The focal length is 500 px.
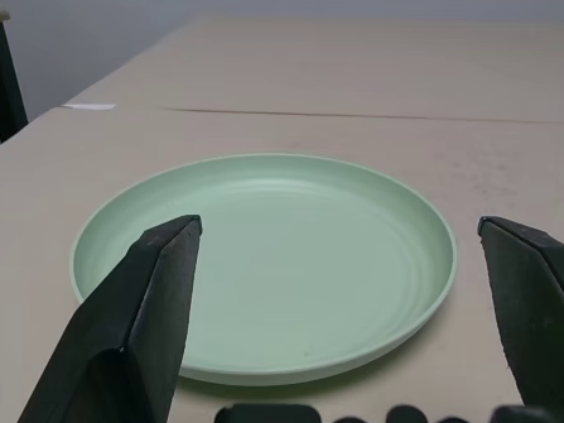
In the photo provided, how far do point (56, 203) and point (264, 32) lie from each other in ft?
2.08

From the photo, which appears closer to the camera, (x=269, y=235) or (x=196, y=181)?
(x=269, y=235)

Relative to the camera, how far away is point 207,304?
240mm

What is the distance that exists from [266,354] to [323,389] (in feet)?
0.09

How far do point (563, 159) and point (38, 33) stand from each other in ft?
4.69

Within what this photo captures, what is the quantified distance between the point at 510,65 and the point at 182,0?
2.850 ft

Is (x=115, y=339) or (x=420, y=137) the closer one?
(x=115, y=339)

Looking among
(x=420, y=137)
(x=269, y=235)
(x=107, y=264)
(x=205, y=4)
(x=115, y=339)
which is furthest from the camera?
(x=205, y=4)

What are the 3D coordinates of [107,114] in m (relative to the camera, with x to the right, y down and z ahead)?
(-0.172, -0.097, 0.499)

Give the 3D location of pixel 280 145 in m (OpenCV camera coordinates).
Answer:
(0.000, -0.057, 0.425)

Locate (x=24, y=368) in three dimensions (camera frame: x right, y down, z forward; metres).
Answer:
(-0.109, 0.066, 0.215)

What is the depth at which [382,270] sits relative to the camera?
0.840 ft

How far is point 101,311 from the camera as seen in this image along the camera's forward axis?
8.2cm

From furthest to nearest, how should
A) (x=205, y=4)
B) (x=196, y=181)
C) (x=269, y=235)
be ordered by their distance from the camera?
(x=205, y=4) > (x=196, y=181) > (x=269, y=235)

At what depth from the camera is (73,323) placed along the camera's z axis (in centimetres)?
8.0

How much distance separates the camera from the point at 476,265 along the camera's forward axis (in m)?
0.27

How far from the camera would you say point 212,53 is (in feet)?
2.40

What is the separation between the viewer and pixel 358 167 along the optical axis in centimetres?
31.9

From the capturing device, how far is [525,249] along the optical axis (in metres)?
0.10

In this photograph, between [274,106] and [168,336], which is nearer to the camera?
[168,336]

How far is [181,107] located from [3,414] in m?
0.37

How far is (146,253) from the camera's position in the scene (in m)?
0.10

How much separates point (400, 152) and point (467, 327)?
20.9 centimetres
